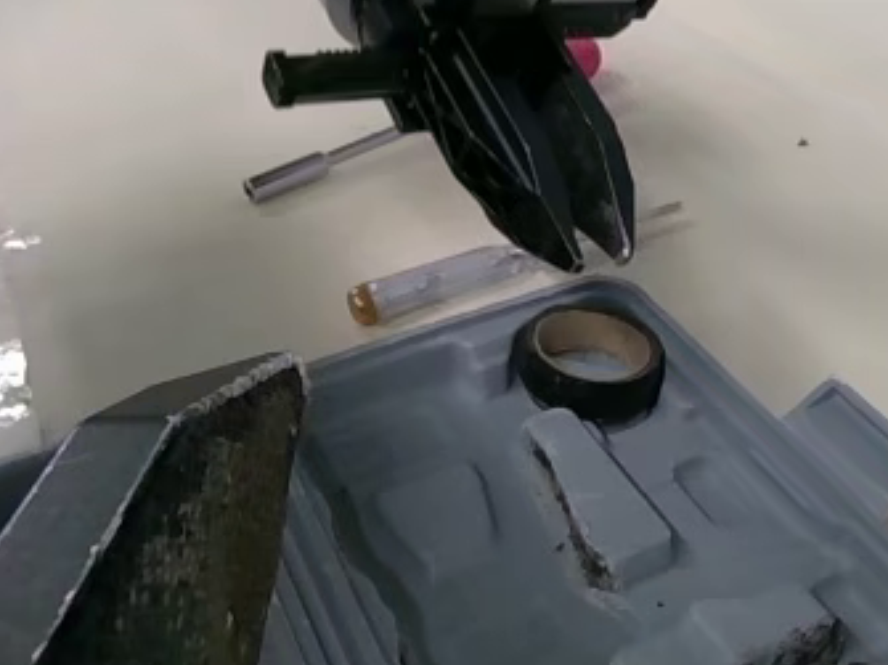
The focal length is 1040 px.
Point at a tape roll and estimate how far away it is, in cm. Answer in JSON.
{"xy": [565, 343], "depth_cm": 29.0}
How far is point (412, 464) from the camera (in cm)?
26.2
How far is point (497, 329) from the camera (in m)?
0.293
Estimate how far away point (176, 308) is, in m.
0.333
